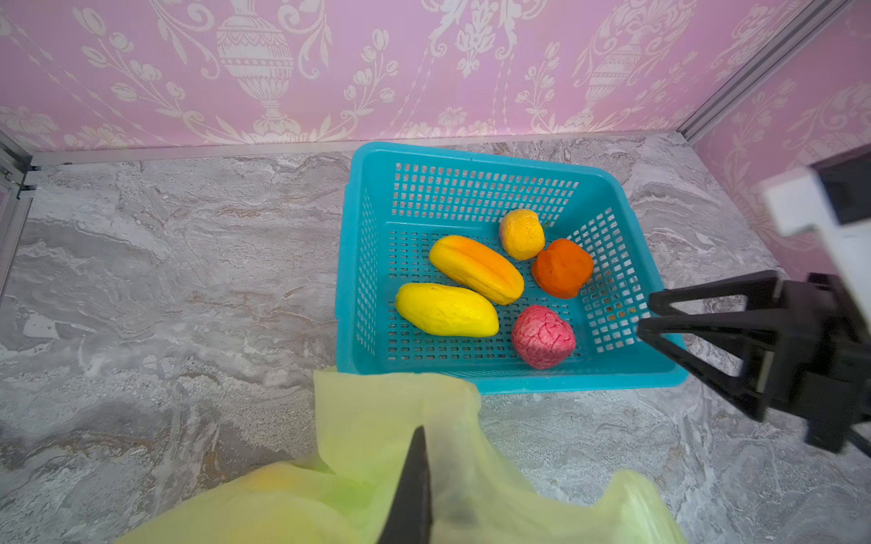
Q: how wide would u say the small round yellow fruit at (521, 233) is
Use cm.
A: About 5.6 centimeters across.
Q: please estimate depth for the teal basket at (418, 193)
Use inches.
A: I'd say 16.0 inches.
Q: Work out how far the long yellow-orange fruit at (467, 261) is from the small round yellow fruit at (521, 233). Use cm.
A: Around 8.6 centimeters.
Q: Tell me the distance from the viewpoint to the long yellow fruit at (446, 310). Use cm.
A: About 34.2 centimeters.
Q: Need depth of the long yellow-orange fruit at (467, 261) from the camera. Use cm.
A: The long yellow-orange fruit at (467, 261) sits about 38.0 centimeters away.
